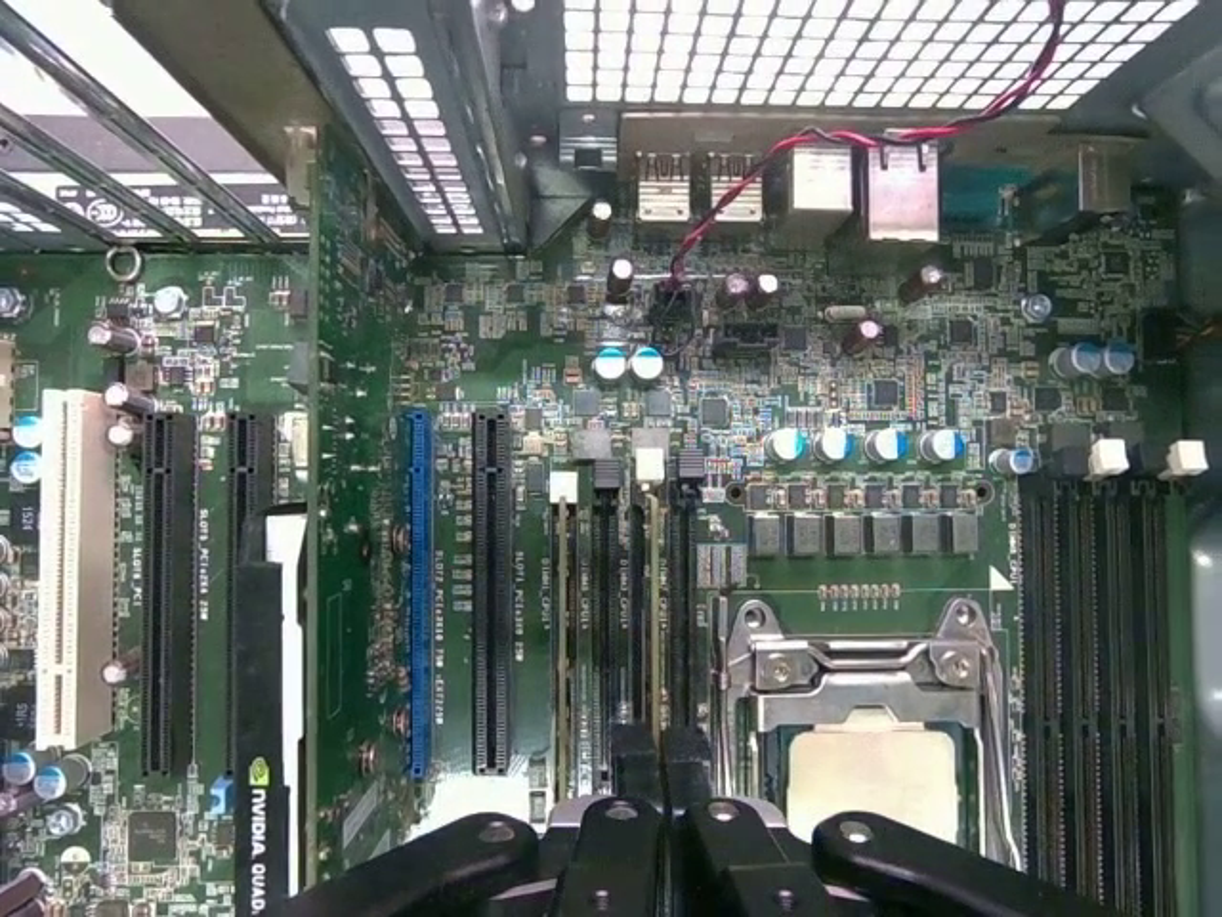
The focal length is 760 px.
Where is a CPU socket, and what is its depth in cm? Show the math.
Pixel: (867, 755)
Opposite edges: (715, 732), (1007, 732)
Size in the image = 1007 - 715 = 292 px
Actual size ≈ 7.6 cm
Depth = focal length * actual size / size in the image = 760 * 7.6 / 292 = 19.8 cm
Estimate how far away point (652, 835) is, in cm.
9.7
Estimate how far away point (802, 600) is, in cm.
19.9
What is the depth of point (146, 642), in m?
0.187
